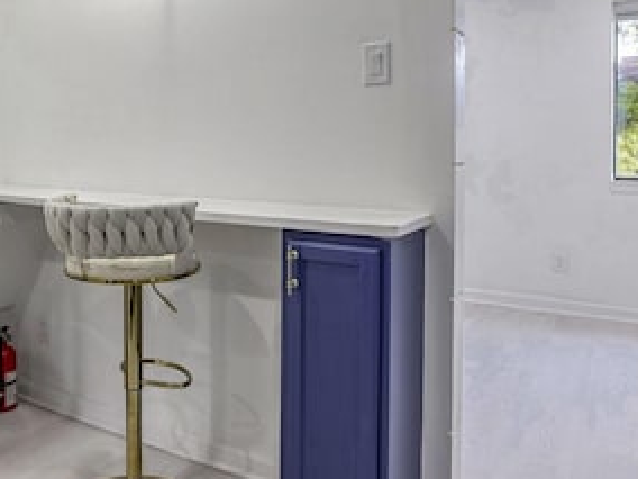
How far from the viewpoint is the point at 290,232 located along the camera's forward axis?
2.03 metres

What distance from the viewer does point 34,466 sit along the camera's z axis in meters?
2.44

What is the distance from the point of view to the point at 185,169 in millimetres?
2597

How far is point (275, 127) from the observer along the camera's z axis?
242cm

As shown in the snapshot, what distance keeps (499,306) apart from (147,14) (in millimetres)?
3649

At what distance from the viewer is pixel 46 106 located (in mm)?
2831

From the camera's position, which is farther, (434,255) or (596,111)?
(596,111)

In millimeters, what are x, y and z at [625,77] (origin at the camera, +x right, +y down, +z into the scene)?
(1953, -1097, 5030)

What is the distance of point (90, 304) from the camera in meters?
2.82

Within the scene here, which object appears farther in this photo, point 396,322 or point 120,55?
point 120,55

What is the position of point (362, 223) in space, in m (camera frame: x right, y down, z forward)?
(0.10, -0.05, 1.89)

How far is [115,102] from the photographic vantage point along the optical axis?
8.80 ft

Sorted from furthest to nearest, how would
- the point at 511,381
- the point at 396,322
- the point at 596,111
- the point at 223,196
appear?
the point at 596,111 > the point at 511,381 > the point at 223,196 > the point at 396,322

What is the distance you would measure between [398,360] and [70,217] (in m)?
0.99

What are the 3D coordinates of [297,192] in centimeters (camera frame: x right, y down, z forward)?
(-8, -17, 241)

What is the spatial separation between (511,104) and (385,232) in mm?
3693

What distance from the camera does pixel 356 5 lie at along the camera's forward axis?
2.23 meters

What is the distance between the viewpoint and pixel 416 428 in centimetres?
224

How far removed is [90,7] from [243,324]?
1441 millimetres

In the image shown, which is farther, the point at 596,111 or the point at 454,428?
the point at 596,111

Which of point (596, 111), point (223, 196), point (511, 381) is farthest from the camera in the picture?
point (596, 111)

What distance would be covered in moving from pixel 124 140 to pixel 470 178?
3.30 metres

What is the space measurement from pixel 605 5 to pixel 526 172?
1.20m
